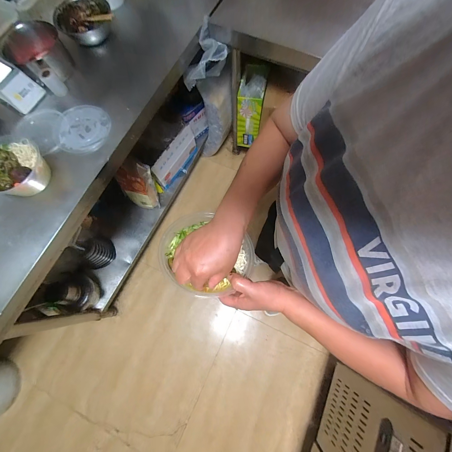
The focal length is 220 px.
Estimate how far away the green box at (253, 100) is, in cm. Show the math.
Endpoints: (256, 64), (243, 147)
Physical span ≈ 45.7 cm
Span in pixels = √((256 − 243)² + (147 − 64)²) = 84 px
Depth = focal length × physical span ÷ span in pixels = 220 × 45.7 ÷ 84 = 119.7 cm
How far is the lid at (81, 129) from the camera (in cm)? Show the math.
Endpoints: (58, 129), (111, 129)
Physical span ≈ 16.1 cm
Span in pixels = 111 − 58 = 53 px
Depth = focal length × physical span ÷ span in pixels = 220 × 16.1 ÷ 53 = 66.8 cm
